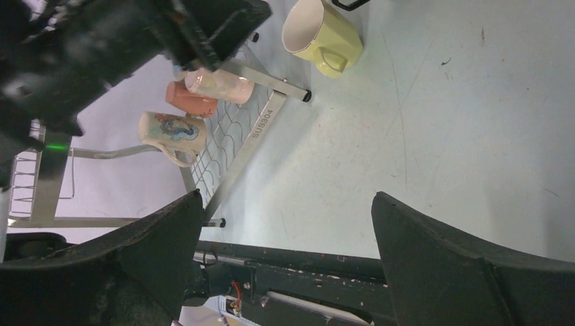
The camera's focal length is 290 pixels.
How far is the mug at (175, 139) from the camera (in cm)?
65.5
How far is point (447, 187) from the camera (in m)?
0.355
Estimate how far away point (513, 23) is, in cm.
32.2
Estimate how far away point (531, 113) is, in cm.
30.2
